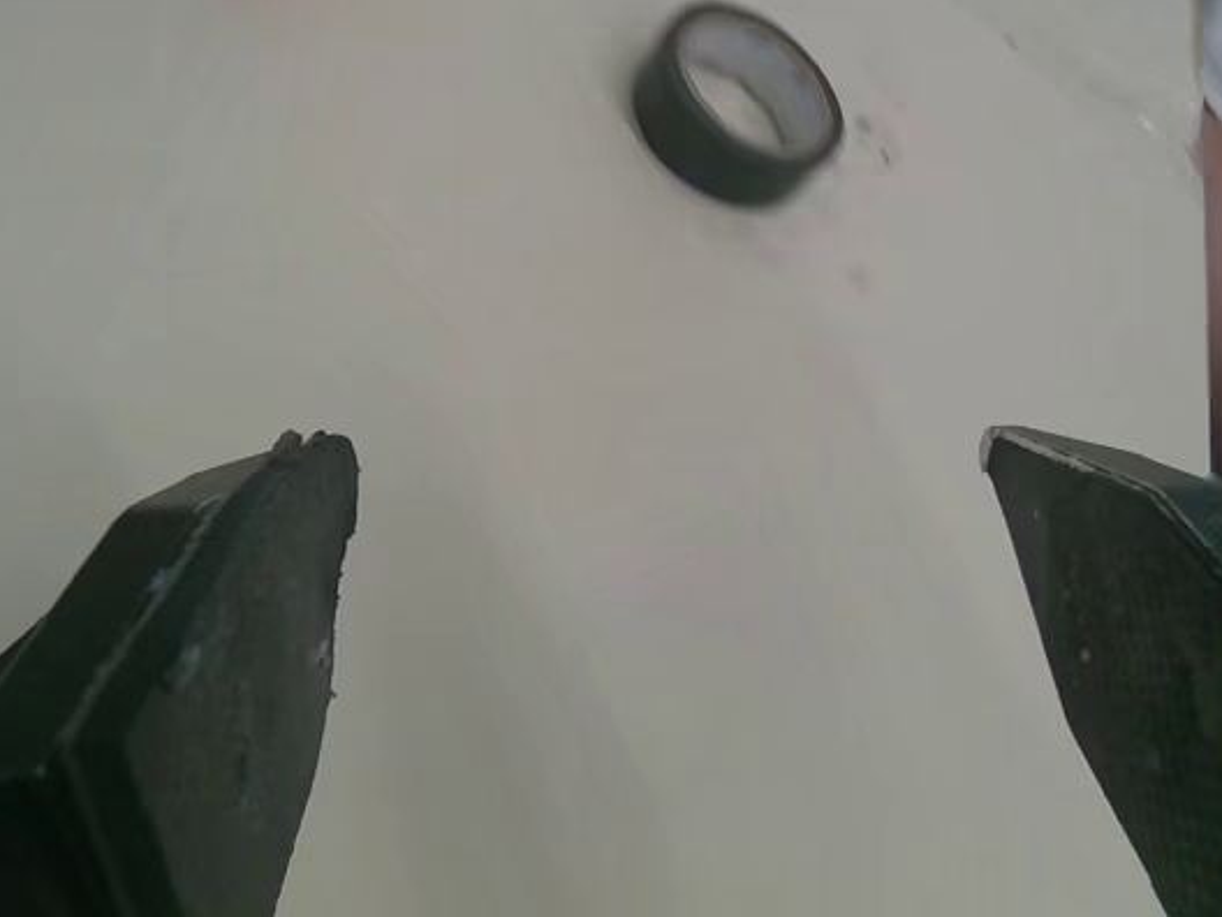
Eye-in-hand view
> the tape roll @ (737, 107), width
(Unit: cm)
4.6 centimetres
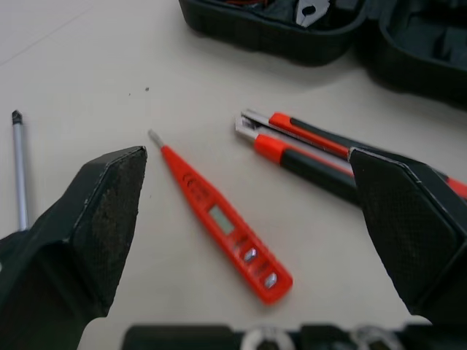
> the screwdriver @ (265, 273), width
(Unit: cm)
1.9 centimetres
